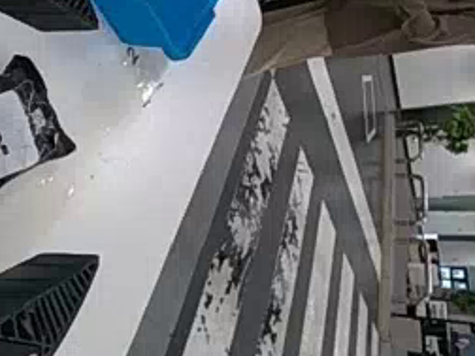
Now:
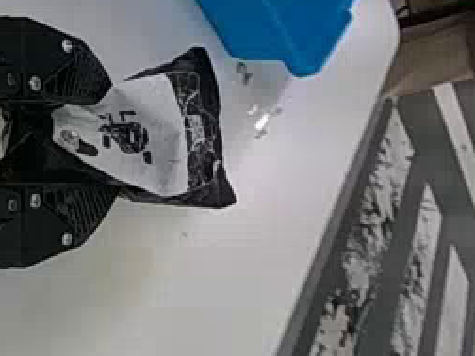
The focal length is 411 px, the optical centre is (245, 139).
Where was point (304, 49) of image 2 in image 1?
[177, 39]
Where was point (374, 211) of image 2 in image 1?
[254, 174]
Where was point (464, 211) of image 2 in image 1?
[333, 171]
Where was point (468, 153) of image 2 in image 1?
[336, 120]
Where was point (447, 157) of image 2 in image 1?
[319, 124]
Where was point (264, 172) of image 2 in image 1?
[150, 132]
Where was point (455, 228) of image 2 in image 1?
[325, 186]
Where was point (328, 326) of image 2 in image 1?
[215, 278]
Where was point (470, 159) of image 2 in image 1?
[338, 125]
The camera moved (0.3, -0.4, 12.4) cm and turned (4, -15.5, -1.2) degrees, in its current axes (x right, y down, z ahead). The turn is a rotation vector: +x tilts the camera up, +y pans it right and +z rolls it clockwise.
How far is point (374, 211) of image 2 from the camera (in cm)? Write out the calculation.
Match in image 1: (254, 174)
Lens distortion: small
Corrected for the turn = (254, 174) rotated by (-4, 15.5, 1.2) degrees = (368, 207)
Parallax in x = 368 - 374 = -6 px, too small to triangulate
Estimated depth ≈ 232.3 cm
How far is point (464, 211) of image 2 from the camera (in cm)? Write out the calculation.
Match in image 1: (333, 171)
Lens distortion: small
Corrected for the turn = (333, 171) rotated by (-4, 15.5, 1.2) degrees = (460, 208)
Parallax in x = 460 - 464 = -4 px, too small to triangulate
Estimated depth ≈ 380.3 cm
